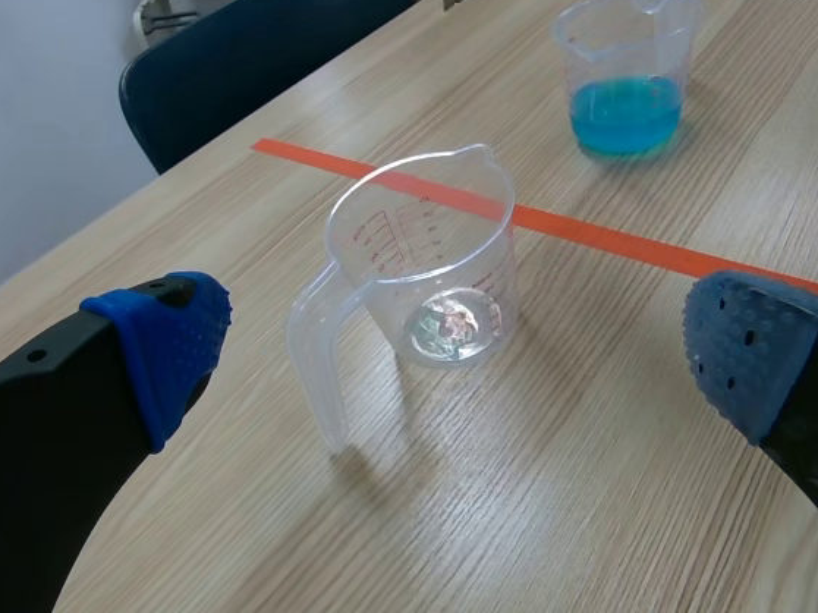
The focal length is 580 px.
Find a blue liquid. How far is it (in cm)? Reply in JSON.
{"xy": [620, 115], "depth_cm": 38.4}
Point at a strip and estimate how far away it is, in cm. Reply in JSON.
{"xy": [669, 257], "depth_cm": 32.9}
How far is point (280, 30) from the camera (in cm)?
71.8
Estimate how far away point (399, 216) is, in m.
0.322
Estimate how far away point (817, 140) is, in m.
0.372
